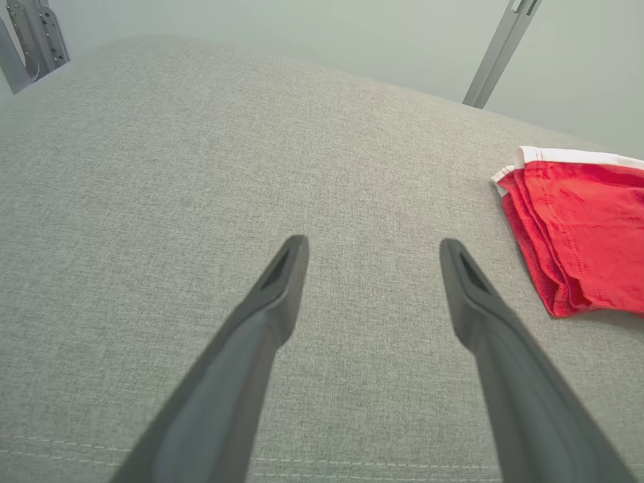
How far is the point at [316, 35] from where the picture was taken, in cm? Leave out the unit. 67.5
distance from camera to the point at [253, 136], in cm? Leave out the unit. 29.5
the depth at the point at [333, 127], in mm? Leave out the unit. 324
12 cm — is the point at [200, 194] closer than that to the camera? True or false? False.
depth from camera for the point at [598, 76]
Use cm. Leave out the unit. 64.3
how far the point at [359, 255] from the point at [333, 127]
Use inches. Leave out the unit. 6.2
